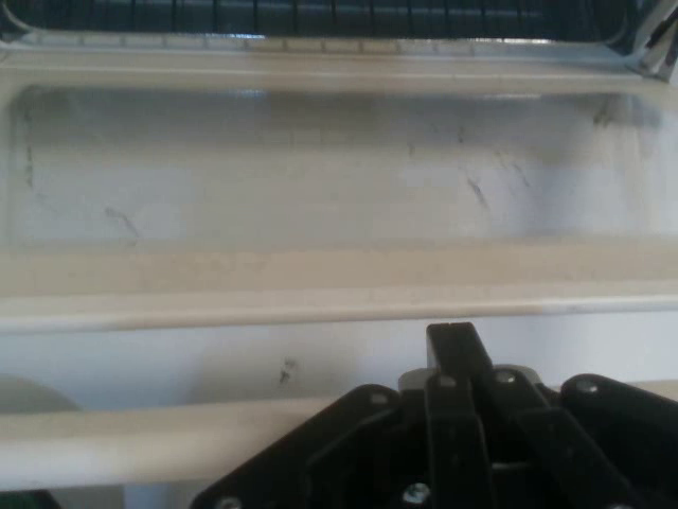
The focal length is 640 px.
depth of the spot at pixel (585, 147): 41.6 cm
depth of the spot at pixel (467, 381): 13.8 cm
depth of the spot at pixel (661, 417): 12.5 cm
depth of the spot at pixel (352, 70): 38.7 cm
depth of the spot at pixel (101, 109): 39.3 cm
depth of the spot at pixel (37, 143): 37.9 cm
